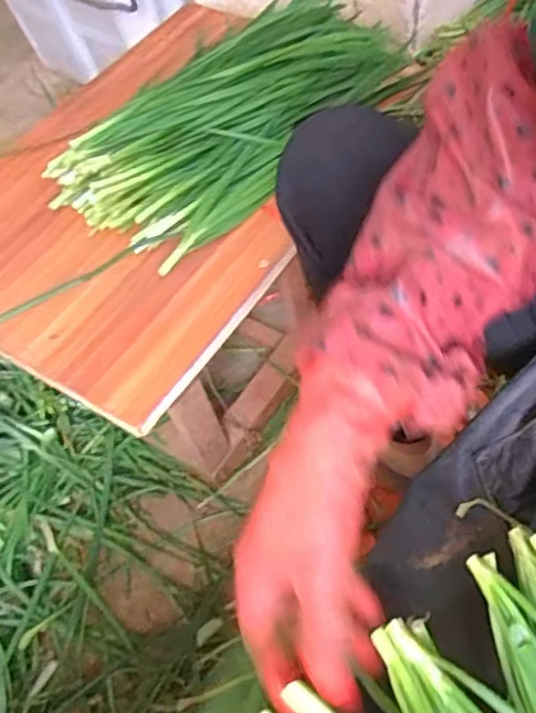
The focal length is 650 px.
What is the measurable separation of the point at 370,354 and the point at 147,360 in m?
0.322

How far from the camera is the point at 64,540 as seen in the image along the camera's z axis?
804mm

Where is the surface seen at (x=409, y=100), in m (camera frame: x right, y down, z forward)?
(0.165, -0.292, 0.738)

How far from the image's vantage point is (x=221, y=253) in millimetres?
653

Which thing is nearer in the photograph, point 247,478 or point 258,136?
point 258,136

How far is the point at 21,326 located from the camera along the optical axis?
64.6 centimetres

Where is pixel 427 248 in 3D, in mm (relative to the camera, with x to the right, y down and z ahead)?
(82, -55, 327)

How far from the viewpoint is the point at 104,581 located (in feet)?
2.624

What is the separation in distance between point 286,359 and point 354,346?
0.544m

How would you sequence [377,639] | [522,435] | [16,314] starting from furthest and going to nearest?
1. [16,314]
2. [522,435]
3. [377,639]

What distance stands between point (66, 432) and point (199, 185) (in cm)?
37.0

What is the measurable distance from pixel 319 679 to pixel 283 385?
1.817 feet

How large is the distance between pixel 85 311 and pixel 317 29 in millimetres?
451

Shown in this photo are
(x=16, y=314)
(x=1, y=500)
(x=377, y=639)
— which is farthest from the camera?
(x=1, y=500)

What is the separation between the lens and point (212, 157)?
67.4cm

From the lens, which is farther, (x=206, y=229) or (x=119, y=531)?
(x=119, y=531)

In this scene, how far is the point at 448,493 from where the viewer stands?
48.8 cm

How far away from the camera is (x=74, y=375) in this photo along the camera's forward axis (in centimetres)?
60.4

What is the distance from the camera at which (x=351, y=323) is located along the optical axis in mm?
335

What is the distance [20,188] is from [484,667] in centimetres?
66.5

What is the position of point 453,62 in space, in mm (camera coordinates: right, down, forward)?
(100, -157, 342)

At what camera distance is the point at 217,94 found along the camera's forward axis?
2.248ft

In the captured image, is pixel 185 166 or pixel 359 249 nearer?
pixel 359 249
